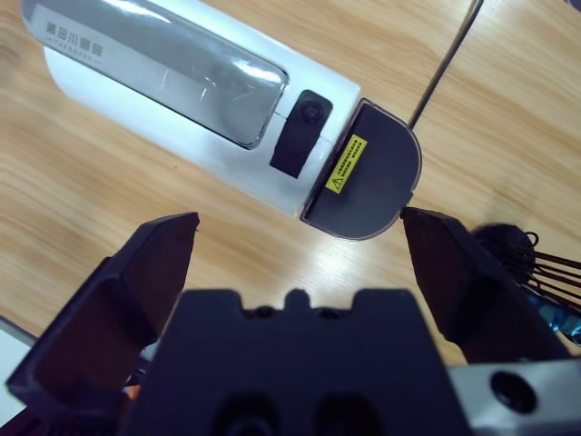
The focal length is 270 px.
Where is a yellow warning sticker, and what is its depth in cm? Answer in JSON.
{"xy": [345, 163], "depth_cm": 21.1}
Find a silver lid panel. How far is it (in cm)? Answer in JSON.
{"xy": [155, 50], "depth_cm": 15.4}
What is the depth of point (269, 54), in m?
0.159
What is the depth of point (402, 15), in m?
0.347
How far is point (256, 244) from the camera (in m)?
0.393
